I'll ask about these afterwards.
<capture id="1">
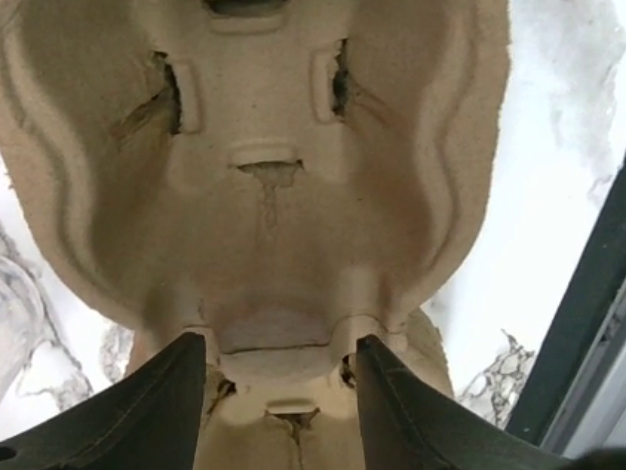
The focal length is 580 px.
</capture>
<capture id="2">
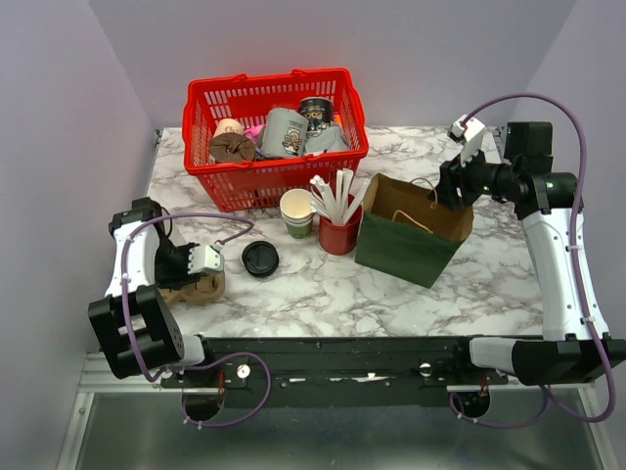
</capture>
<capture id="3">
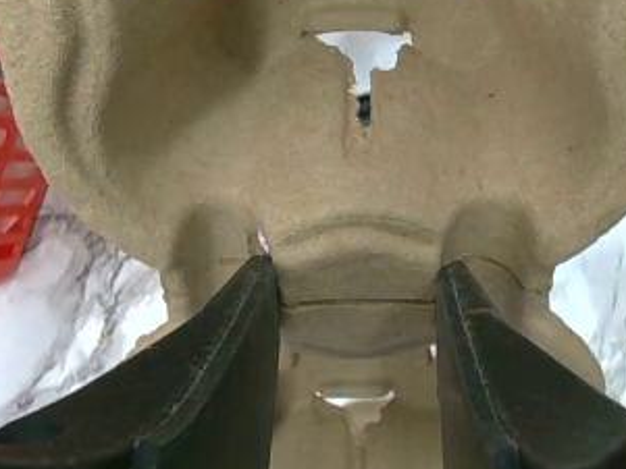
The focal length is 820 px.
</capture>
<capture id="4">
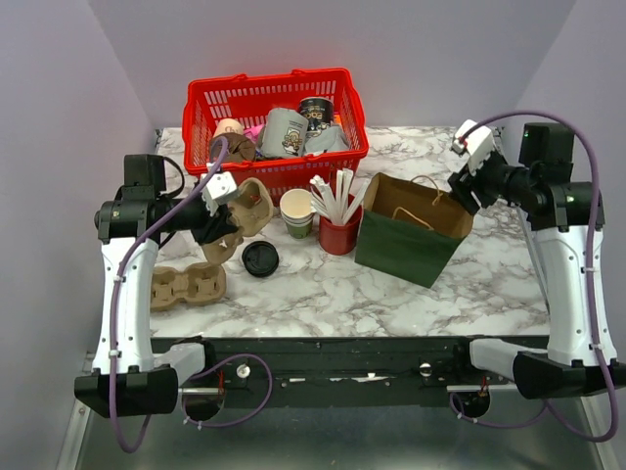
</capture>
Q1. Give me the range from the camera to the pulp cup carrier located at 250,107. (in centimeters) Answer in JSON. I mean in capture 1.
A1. {"result_cm": 16.0}

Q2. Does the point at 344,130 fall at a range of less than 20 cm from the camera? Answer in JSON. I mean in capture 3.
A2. {"result": true}

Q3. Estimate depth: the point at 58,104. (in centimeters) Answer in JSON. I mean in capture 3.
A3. {"result_cm": 12.3}

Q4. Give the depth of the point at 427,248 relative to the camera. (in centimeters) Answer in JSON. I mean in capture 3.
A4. {"result_cm": 14.0}

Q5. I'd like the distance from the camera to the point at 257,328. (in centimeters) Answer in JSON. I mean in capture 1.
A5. {"result_cm": 15.2}

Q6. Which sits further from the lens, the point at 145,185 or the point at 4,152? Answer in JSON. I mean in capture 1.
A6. {"result": "point at 145,185"}

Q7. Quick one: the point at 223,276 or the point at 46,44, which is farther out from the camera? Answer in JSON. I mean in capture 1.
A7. {"result": "point at 223,276"}

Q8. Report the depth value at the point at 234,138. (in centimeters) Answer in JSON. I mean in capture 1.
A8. {"result_cm": 16.4}

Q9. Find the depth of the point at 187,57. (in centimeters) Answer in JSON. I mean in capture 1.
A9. {"result_cm": 15.1}

